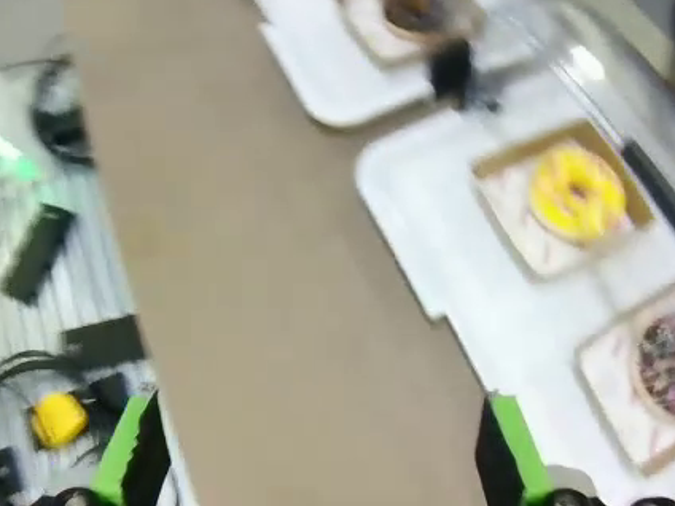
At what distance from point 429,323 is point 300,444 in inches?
6.16

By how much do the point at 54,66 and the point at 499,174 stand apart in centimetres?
74.2

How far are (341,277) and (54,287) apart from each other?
43.8cm

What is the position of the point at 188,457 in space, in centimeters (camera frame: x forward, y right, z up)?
(48.3, -13.1, -18.4)

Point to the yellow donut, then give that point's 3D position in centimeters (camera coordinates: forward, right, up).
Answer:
(575, 193), at (51.5, 22.6, 5.6)

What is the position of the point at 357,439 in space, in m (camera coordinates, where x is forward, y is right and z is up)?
(0.478, 0.019, -0.160)

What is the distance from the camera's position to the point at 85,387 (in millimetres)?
640

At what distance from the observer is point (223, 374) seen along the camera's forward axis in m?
0.512

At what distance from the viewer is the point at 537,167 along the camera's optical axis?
1.729ft

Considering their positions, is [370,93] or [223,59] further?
[223,59]

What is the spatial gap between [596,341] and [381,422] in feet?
0.675

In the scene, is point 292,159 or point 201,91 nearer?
point 292,159

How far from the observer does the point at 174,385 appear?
512mm

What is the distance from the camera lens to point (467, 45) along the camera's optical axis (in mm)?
535

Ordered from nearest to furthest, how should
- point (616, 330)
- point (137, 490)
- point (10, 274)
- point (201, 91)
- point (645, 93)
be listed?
1. point (137, 490)
2. point (645, 93)
3. point (616, 330)
4. point (201, 91)
5. point (10, 274)

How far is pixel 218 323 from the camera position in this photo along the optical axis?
0.534 metres

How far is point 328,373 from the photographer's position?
50.5 cm

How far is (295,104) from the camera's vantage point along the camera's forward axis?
0.628 metres
